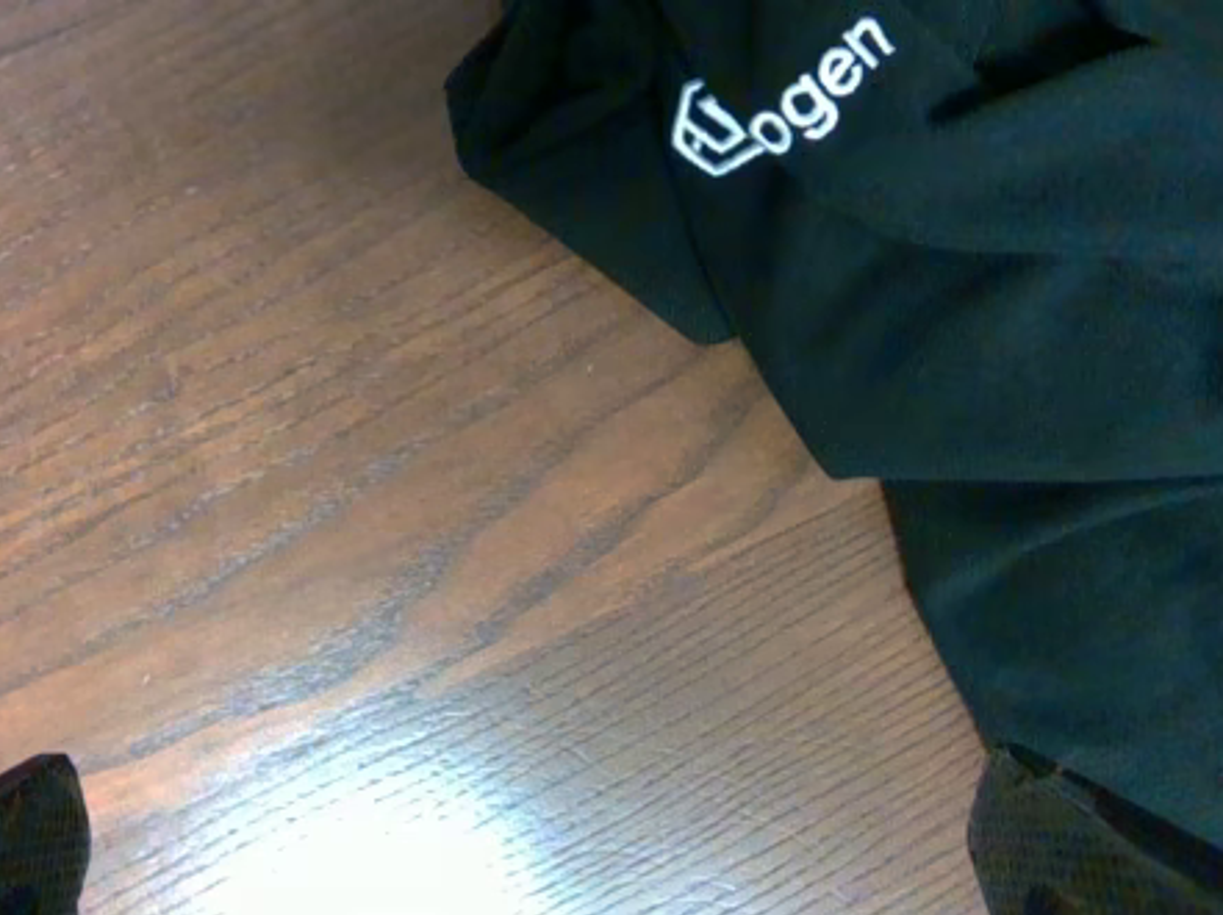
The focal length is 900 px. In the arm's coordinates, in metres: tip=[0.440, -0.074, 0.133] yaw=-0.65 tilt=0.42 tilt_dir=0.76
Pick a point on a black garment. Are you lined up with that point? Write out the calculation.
Black garment: pixel (1057, 281)
Where the gripper would land: (484, 621)
Error right in the image ≈ 0.131 m
Error up in the image ≈ 0.084 m
Image right, in the arm's axes = (cos(yaw), sin(yaw)) = (cos(-0.65), sin(-0.65)) = (0.796, -0.605)
Image up, in the arm's axes = (-sin(yaw), cos(yaw)) = (0.605, 0.796)
Move = error right × image right + error up × image up = 0.131 × (0.796, -0.605) + 0.084 × (0.605, 0.796) = (0.155, -0.012) m
New position = tip + move = (0.440, -0.074) + (0.155, -0.012) = (0.595, -0.086) m
Distance to move = √(0.155² + (-0.012)²) = 0.155 m
Lined up (within 0.02 m)? 0.155 ≥ 0.02, so no
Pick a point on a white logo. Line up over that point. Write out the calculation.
White logo: pixel (716, 142)
Where the gripper would land: (484, 621)
Error right in the image ≈ 0.050 m
Error up in the image ≈ 0.114 m
Image right, in the arm's axes = (cos(yaw), sin(yaw)) = (cos(-0.65), sin(-0.65)) = (0.796, -0.605)
Image up, in the arm's axes = (-sin(yaw), cos(yaw)) = (0.605, 0.796)
Move = error right × image right + error up × image up = 0.050 × (0.796, -0.605) + 0.114 × (0.605, 0.796) = (0.109, 0.060) m
New position = tip + move = (0.440, -0.074) + (0.109, 0.060) = (0.549, -0.014) m
Distance to move = √(0.109² + 0.060²) = 0.124 m
Already lined up (within 0.02 m)? 0.124 ≥ 0.02, so no
